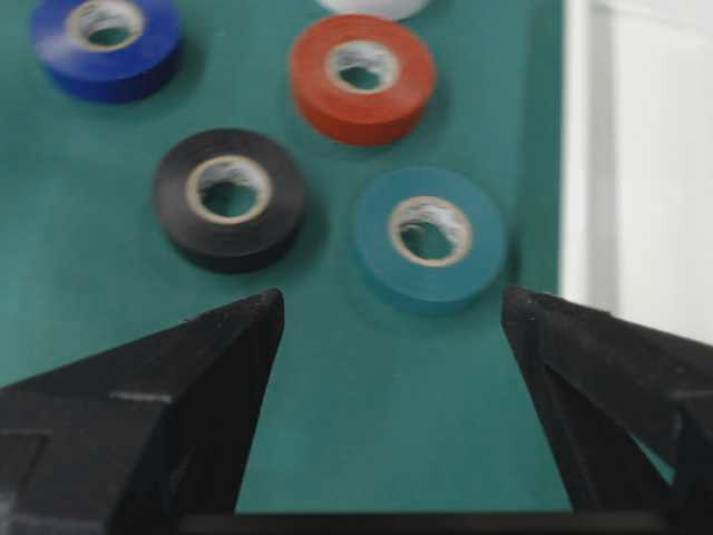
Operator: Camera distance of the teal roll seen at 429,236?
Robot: 35.5cm
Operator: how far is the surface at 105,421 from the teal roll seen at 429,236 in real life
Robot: 28.3cm
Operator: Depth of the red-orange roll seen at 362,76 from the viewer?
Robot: 39.4cm
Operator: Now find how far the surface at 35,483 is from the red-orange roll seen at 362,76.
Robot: 34.4cm
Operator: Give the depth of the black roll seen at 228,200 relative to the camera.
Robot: 35.2cm
